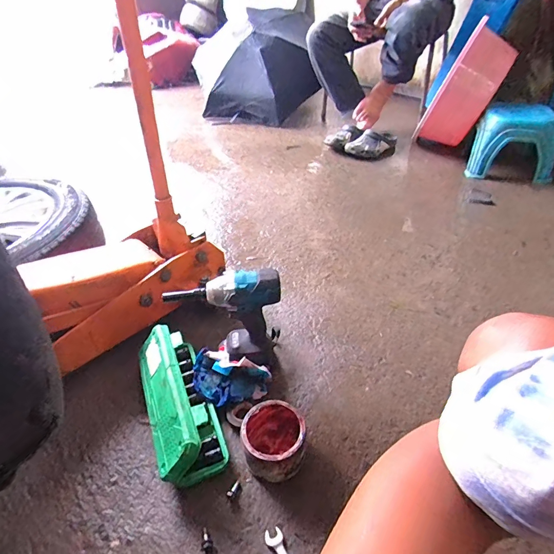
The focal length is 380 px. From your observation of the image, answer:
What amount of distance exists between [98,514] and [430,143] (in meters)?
1.768

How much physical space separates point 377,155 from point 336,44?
49.2cm

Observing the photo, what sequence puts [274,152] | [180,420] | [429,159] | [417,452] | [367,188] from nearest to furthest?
[417,452], [180,420], [367,188], [429,159], [274,152]

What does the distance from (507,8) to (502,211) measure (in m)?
1.305

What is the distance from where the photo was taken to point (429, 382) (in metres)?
0.747

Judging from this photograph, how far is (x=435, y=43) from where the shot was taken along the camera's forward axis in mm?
1722

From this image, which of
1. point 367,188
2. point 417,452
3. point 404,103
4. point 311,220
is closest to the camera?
point 417,452

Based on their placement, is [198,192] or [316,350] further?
[198,192]

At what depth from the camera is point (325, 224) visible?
119.3 cm

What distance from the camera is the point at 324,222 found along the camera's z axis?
1201mm

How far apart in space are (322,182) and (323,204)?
0.182 meters

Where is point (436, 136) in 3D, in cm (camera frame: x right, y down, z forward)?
(71.4, -63.2, 168.7)

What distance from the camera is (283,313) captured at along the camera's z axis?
90.0 centimetres

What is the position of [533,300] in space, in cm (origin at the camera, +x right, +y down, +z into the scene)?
(62.3, 5.8, 91.3)

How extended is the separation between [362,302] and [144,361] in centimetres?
51.3

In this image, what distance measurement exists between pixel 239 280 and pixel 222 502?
35.5cm

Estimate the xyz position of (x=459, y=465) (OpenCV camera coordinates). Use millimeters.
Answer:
(124, 128, 256)

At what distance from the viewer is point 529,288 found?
945 millimetres

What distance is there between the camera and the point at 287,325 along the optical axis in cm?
86.9

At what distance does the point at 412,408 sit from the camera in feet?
2.312

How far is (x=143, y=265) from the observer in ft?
2.614

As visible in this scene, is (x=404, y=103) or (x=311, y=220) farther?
(x=404, y=103)

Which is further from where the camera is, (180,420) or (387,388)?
(387,388)
